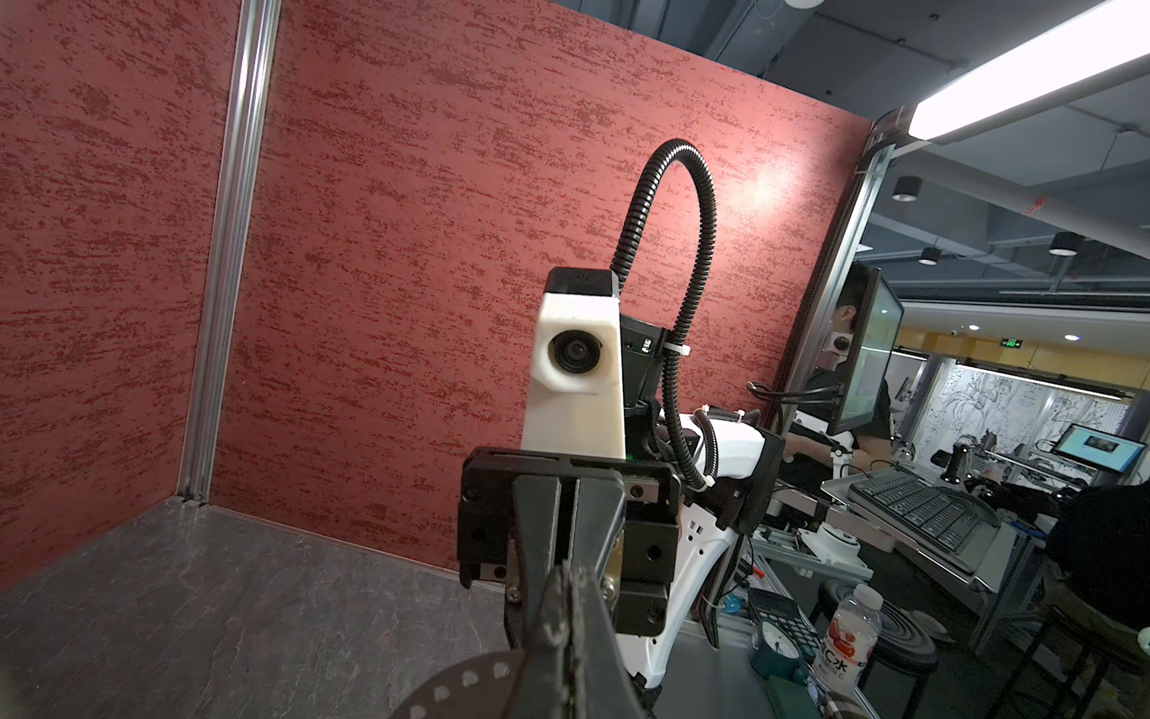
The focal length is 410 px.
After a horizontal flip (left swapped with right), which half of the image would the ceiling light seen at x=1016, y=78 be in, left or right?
left

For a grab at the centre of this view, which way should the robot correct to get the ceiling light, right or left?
right

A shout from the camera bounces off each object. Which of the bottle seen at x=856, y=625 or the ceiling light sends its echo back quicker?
the ceiling light

